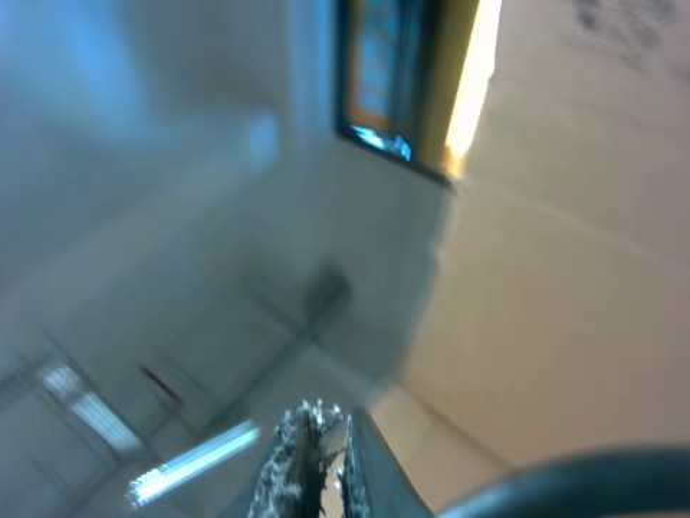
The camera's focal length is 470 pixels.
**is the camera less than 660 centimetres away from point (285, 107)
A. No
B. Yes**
B. Yes

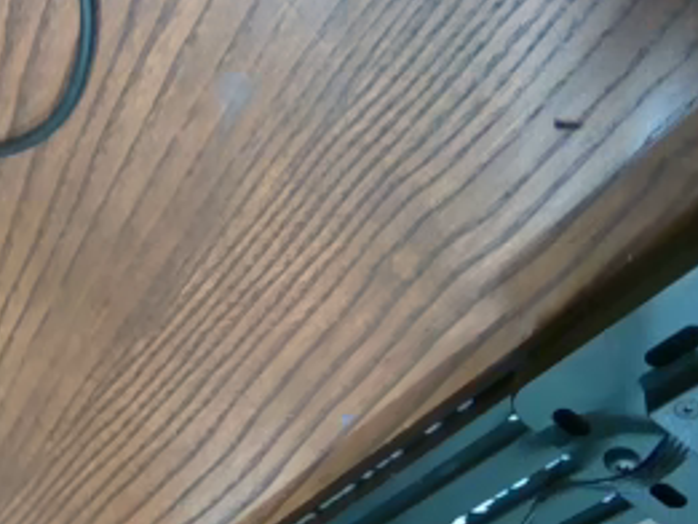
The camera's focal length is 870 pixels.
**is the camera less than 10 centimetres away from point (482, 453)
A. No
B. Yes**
A. No

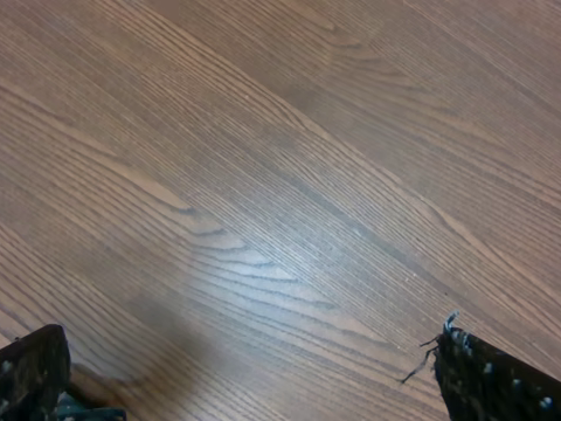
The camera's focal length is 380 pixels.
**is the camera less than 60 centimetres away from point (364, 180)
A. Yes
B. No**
A. Yes

